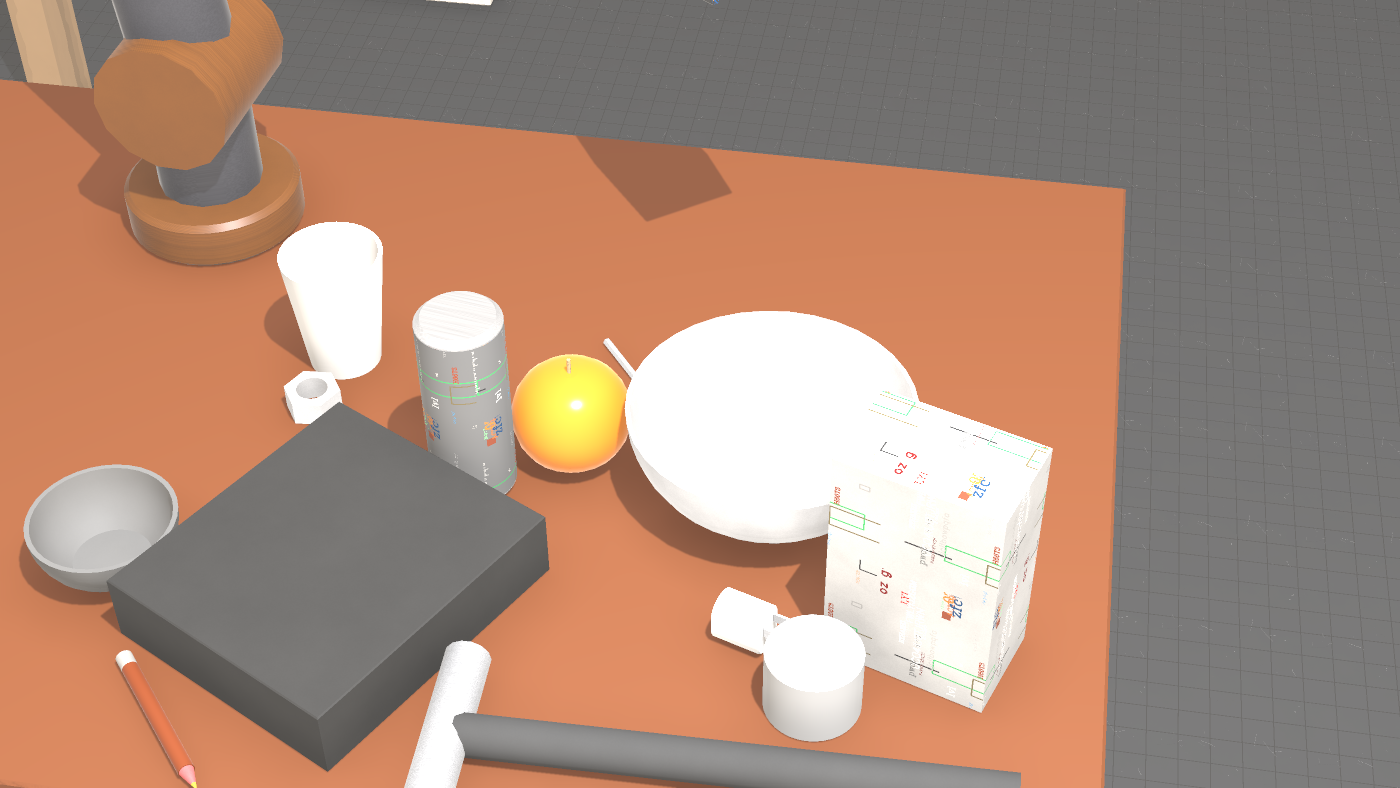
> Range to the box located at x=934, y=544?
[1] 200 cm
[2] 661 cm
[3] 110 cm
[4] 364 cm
[3] 110 cm
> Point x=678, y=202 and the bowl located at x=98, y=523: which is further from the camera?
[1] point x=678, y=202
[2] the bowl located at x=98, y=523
[1] point x=678, y=202
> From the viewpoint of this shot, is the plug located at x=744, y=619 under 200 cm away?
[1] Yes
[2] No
[1] Yes
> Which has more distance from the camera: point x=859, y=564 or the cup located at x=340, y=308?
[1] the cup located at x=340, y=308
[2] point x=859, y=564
[1] the cup located at x=340, y=308
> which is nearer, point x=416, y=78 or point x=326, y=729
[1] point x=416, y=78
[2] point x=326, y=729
[2] point x=326, y=729
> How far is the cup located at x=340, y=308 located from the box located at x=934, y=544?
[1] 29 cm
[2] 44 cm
[2] 44 cm
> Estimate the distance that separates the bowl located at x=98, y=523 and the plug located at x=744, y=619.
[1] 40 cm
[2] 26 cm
[1] 40 cm
